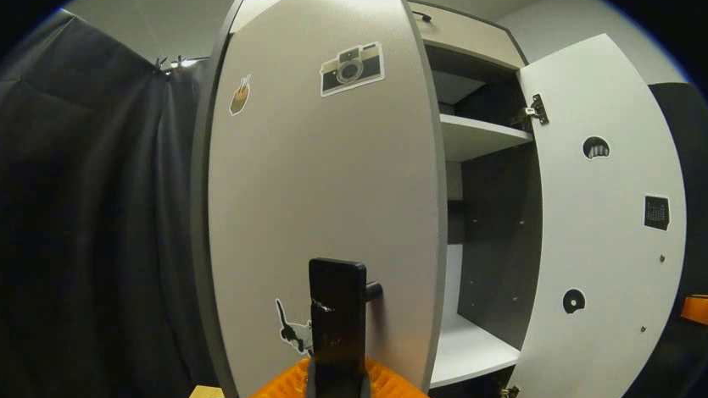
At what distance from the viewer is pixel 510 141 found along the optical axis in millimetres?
446

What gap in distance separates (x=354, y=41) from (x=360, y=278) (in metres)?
0.171

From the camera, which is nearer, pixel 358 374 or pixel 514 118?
pixel 358 374

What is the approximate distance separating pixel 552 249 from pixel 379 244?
0.378 metres

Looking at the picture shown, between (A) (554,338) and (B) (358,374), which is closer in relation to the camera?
(B) (358,374)

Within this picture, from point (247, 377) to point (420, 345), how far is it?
24.3cm

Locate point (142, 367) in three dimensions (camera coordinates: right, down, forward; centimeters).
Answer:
(-68.0, 58.0, 50.1)

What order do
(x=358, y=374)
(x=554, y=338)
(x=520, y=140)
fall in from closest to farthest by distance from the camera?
(x=358, y=374) < (x=554, y=338) < (x=520, y=140)

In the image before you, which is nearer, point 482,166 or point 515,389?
point 515,389

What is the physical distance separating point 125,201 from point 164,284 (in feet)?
1.253

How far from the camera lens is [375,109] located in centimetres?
14.9

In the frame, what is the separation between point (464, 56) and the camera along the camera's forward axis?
1.313 ft

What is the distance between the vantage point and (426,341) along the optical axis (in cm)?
11.9

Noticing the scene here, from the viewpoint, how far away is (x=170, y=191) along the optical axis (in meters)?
0.820

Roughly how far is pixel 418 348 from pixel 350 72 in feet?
0.629

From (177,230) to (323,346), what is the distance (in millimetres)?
927

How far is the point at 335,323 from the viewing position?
0.349 feet

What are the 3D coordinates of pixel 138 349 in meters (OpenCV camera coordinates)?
(-0.684, 0.505, 0.523)

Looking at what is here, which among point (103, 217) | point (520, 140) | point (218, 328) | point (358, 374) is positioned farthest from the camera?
point (103, 217)

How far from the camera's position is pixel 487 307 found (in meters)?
0.522

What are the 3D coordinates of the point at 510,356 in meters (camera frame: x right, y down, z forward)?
(0.310, 0.318, 0.367)

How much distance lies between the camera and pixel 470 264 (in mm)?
630

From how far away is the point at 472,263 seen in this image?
617 millimetres
